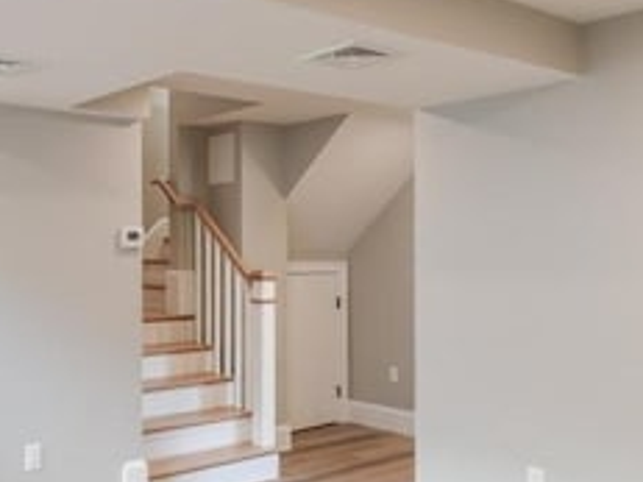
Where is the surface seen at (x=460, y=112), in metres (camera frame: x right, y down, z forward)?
(0.62, -0.59, 3.90)

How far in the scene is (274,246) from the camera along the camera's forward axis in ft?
20.2

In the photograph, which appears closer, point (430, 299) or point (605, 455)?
point (605, 455)

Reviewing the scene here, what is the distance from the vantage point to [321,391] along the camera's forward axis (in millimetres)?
6769

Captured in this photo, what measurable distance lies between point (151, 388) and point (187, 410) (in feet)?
1.06

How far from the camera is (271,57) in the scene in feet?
9.70

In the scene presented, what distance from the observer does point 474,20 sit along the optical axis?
119 inches

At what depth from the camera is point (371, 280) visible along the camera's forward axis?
6876 millimetres

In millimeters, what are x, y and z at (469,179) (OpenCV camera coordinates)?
(658, -274, 3860)

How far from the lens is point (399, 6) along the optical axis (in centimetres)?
273

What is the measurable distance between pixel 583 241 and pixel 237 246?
9.99ft

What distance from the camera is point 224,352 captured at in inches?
214

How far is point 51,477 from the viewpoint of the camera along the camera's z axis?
12.3ft

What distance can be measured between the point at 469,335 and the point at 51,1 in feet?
7.96

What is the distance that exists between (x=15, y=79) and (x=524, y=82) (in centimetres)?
212

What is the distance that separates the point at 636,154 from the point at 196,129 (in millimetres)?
3844

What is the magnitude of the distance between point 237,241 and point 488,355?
2.68m

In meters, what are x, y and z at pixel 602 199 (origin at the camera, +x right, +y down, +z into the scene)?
(1.10, -0.16, 3.40)

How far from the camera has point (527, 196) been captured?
364cm
